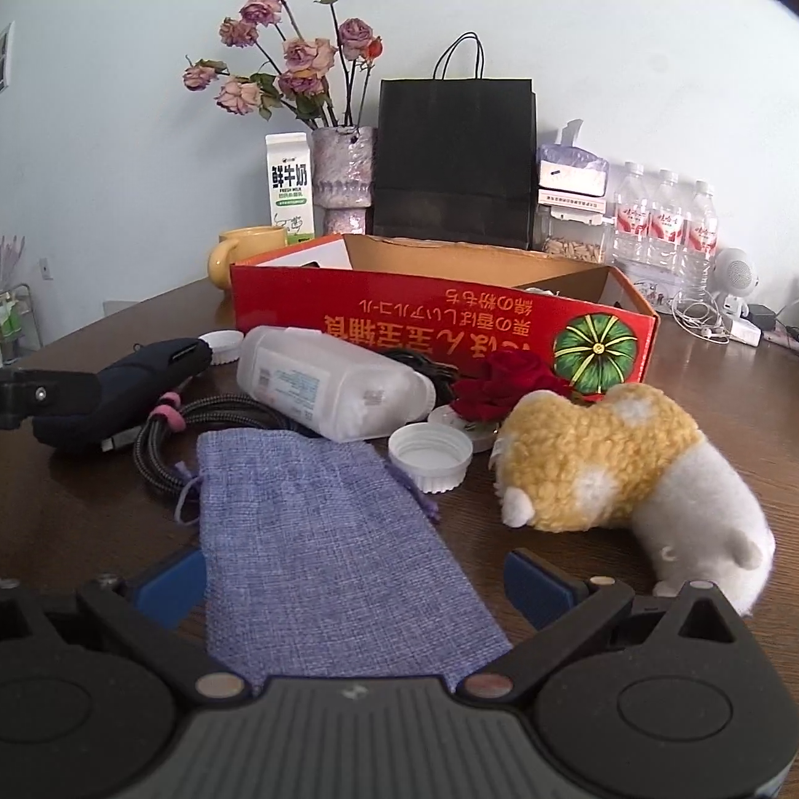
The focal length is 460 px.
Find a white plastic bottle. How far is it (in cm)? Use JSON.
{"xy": [346, 392], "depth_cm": 22.4}
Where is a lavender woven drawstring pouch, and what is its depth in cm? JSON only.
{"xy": [332, 575], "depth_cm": 16.4}
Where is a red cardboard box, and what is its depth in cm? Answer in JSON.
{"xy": [455, 303], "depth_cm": 29.3}
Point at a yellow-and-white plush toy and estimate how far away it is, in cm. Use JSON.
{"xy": [633, 461], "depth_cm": 15.9}
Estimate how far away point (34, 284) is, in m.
1.405
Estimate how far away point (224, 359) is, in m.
0.347
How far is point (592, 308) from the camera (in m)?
0.257
